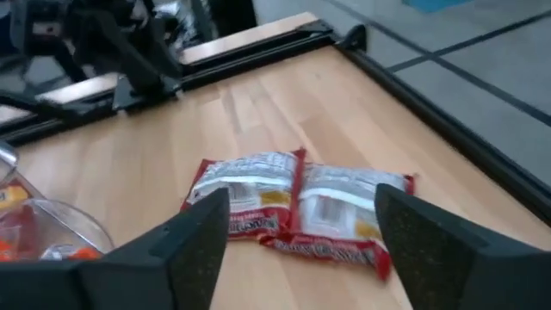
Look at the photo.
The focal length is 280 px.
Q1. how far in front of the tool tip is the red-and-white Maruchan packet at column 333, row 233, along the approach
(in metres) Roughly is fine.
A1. About 0.12 metres.

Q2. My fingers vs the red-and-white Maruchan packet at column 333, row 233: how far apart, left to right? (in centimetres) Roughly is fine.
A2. My estimate is 4 centimetres right.

